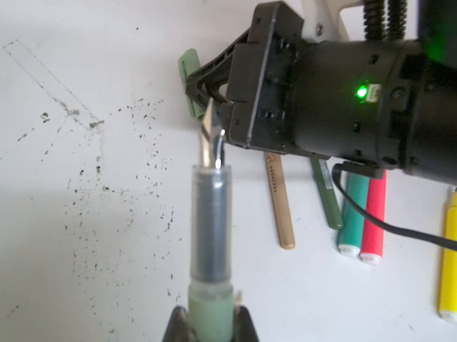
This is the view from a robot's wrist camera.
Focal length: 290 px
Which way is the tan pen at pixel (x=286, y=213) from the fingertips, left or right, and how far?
Maybe 5.8 centimetres right.
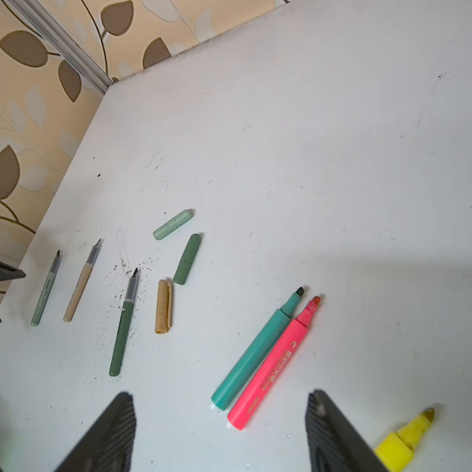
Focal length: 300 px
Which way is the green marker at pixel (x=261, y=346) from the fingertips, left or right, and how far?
Maybe 3.7 centimetres right.
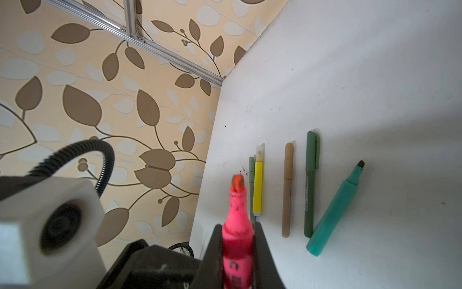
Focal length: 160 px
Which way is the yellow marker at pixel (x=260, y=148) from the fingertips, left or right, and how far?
Maybe 5.5 centimetres right.
